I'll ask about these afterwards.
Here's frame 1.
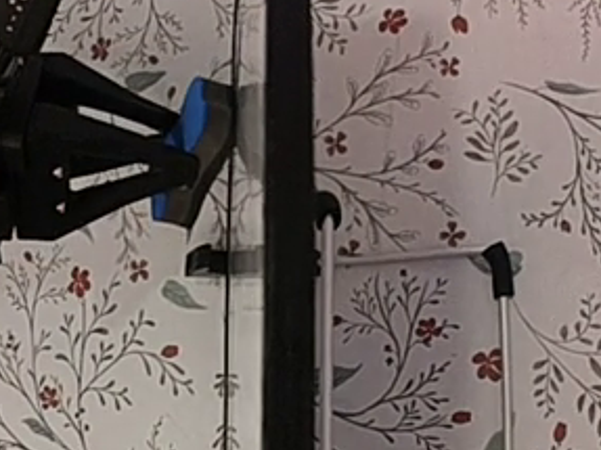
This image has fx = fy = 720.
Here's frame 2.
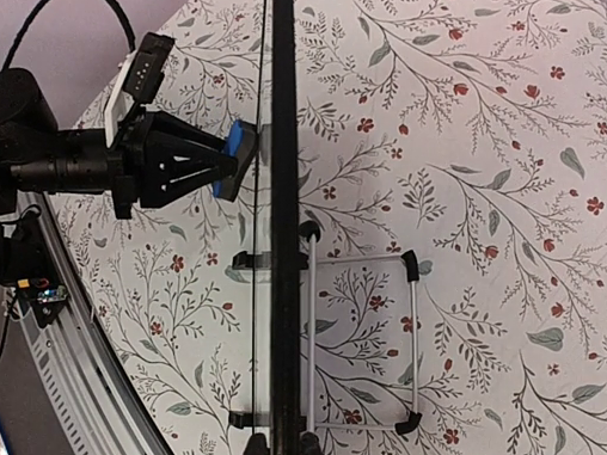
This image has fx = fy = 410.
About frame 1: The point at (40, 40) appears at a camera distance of twenty-seven centimetres.
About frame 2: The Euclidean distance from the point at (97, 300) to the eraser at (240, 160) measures twenty-eight centimetres.
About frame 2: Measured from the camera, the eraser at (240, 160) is thirty-four centimetres away.
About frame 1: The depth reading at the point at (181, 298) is forty-one centimetres.
